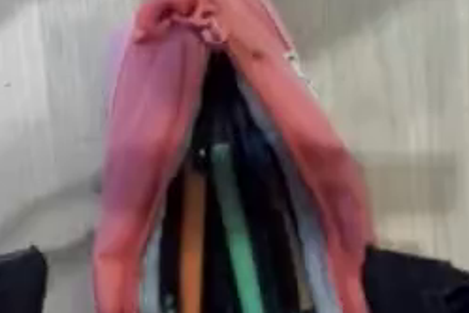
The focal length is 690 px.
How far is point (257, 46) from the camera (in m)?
0.25
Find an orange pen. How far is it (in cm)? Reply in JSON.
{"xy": [194, 176], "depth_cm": 29.9}
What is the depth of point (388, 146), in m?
0.34
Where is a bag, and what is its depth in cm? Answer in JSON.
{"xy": [236, 219], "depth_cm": 30.3}
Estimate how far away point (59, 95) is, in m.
0.34
